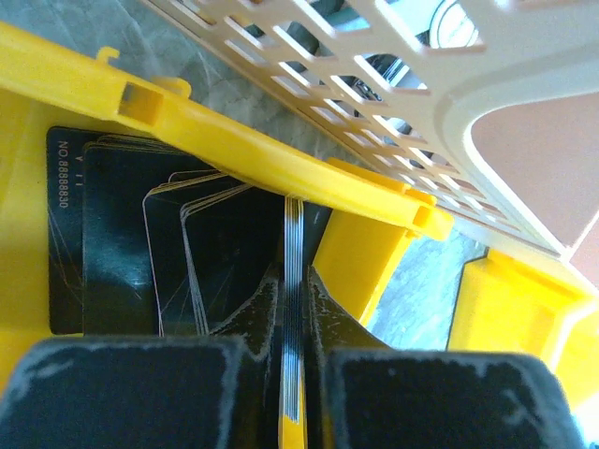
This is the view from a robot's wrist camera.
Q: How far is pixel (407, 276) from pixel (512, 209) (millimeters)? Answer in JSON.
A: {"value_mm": 128}
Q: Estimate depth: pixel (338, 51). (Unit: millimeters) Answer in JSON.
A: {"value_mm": 85}
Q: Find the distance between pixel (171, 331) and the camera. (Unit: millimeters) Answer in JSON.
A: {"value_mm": 157}
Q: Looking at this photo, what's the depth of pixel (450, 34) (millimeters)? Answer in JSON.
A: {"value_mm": 156}
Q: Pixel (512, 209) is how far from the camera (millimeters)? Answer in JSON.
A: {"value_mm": 129}
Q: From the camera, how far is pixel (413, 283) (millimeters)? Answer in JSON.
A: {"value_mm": 257}
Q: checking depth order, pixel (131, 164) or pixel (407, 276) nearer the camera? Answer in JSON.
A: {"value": "pixel (131, 164)"}
